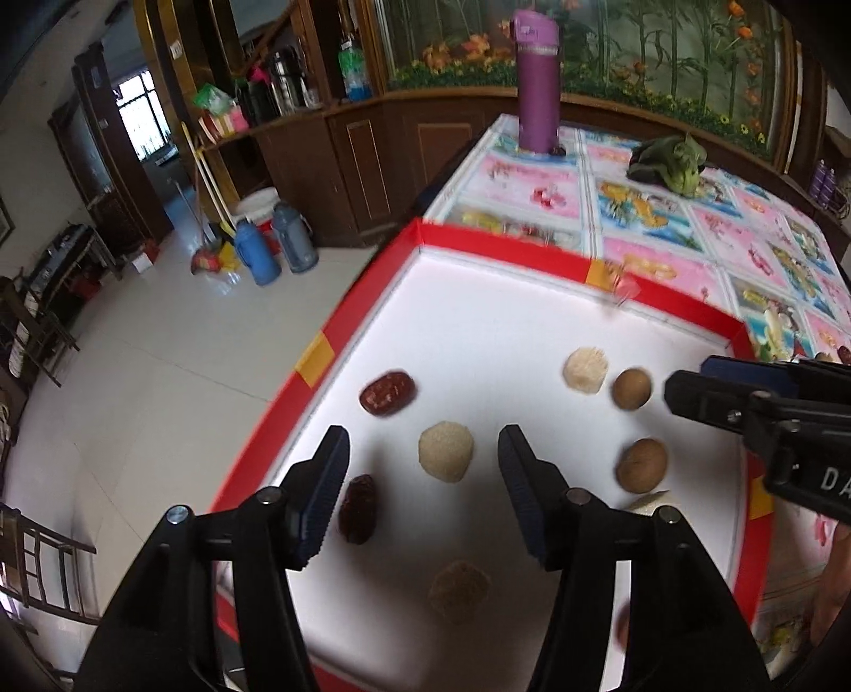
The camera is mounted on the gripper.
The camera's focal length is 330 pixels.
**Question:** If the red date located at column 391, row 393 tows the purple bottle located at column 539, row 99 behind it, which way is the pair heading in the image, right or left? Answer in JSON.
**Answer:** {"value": "left"}

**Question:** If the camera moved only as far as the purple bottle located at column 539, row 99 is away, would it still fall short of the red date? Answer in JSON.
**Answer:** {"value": "no"}

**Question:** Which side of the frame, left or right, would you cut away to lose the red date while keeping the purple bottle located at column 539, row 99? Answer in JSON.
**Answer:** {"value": "left"}

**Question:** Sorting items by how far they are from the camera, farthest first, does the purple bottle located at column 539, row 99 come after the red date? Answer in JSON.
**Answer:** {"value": "no"}

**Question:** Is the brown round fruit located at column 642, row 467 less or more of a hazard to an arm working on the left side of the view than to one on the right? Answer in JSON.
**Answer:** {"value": "less"}

